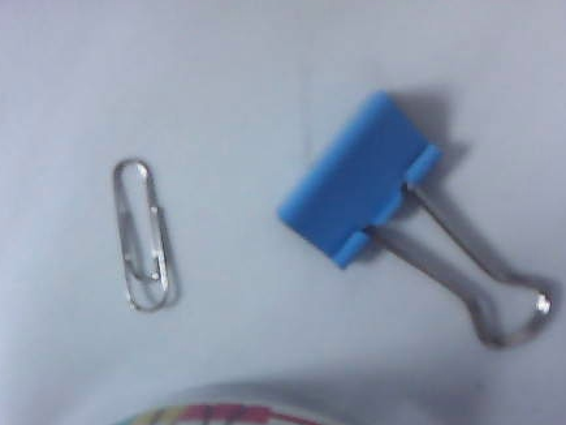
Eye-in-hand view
Taking its longest dimension, the paper clip at (142, 235) measures about 0.028 m.
The range from the camera to the blue binder clip at (367, 177) is 0.097 m.
The estimated distance from the blue binder clip at (367, 177) to the paper clip at (142, 235) is 0.043 m.
